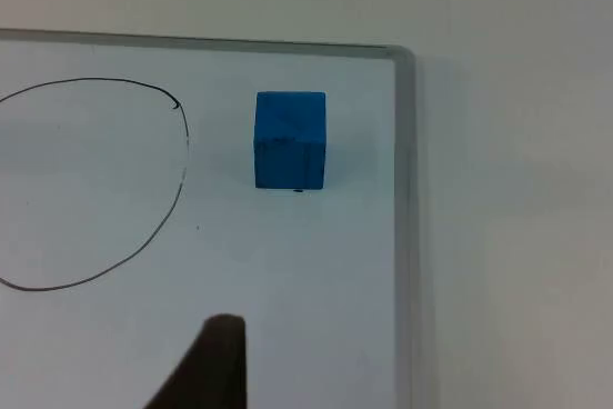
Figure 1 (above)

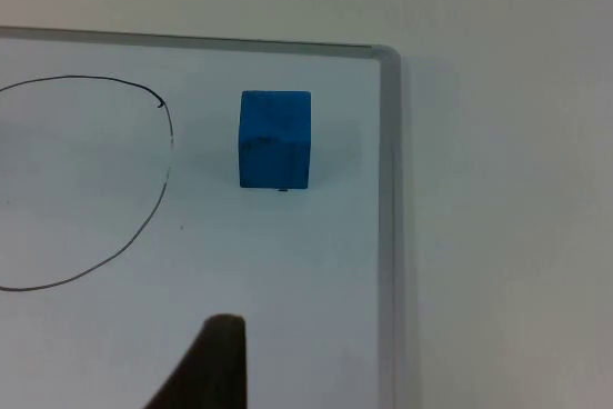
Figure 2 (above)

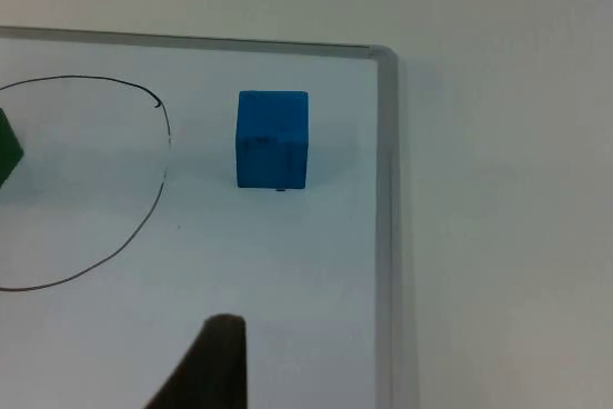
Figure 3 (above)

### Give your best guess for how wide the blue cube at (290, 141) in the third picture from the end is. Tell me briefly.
About 4.9 cm.

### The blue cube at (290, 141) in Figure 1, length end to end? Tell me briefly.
close to 7.0 cm

